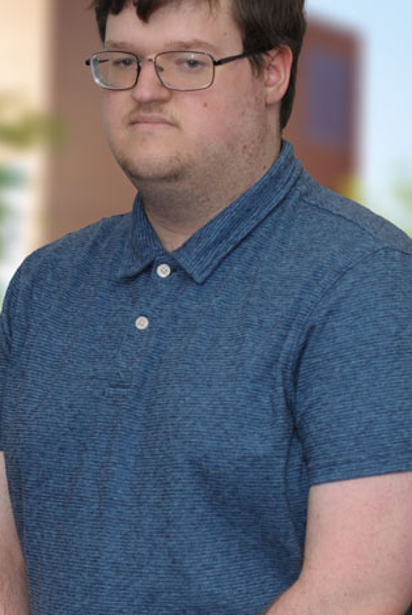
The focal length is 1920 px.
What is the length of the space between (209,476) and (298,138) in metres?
14.4

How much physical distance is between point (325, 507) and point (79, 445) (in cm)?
45

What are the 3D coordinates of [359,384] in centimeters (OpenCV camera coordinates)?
(18, 9, 220)

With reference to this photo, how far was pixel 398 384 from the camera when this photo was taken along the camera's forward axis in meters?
2.20

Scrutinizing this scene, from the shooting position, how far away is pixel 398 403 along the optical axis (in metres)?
2.19

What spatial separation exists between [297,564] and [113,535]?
24 cm

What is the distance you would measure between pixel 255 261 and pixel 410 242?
0.20m

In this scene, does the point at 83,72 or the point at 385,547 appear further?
the point at 83,72

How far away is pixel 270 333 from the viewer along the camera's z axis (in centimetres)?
233

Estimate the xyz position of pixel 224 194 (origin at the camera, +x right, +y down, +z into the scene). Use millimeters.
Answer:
(25, -151, 2565)

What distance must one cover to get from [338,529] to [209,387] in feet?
0.89

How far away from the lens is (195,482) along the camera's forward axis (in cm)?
231

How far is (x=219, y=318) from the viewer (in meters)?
2.43

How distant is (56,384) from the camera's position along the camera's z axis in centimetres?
263

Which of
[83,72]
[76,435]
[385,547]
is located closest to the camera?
[385,547]

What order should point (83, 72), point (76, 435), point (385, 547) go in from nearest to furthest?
1. point (385, 547)
2. point (76, 435)
3. point (83, 72)

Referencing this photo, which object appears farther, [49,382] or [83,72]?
[83,72]

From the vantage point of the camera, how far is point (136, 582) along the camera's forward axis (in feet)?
7.78

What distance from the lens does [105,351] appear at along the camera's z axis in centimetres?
259

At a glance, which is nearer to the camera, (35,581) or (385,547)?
(385,547)

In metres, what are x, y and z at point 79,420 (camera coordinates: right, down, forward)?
(-0.17, 0.15, 2.54)

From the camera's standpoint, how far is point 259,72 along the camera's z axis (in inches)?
101

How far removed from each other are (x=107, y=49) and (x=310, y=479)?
2.20ft
